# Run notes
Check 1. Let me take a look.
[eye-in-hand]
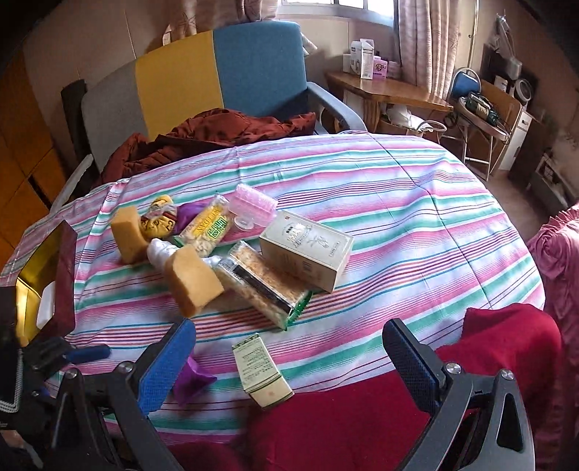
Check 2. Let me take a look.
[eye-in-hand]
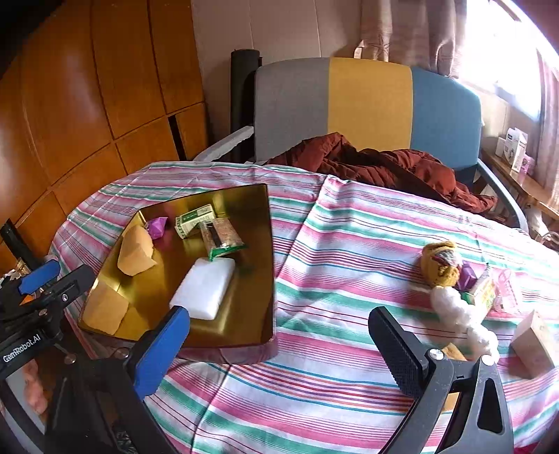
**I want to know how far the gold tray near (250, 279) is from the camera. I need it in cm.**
28.2

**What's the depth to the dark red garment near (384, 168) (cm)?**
49.9

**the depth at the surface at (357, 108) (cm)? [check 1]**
101.1

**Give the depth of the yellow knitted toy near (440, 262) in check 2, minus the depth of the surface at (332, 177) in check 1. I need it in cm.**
-18.3

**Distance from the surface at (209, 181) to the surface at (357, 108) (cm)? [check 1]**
97.0

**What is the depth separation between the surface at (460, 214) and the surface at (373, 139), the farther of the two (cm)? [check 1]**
16.6

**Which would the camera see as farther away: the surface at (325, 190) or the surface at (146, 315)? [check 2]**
surface at (325, 190)

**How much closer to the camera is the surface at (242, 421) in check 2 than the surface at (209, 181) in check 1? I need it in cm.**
25.8

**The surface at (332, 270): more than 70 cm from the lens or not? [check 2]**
no

